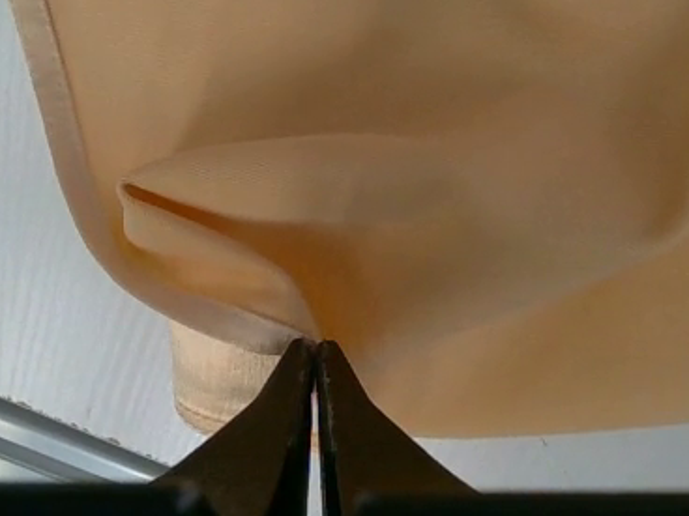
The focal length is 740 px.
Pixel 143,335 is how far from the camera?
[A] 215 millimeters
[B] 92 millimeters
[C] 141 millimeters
A
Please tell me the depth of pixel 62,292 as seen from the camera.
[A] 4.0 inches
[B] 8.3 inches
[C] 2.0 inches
B
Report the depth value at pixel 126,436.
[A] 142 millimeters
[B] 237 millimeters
B
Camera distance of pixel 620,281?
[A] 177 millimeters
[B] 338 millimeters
A
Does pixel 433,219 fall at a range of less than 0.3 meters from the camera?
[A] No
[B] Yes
B
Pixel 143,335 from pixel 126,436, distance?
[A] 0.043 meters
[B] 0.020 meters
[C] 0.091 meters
A
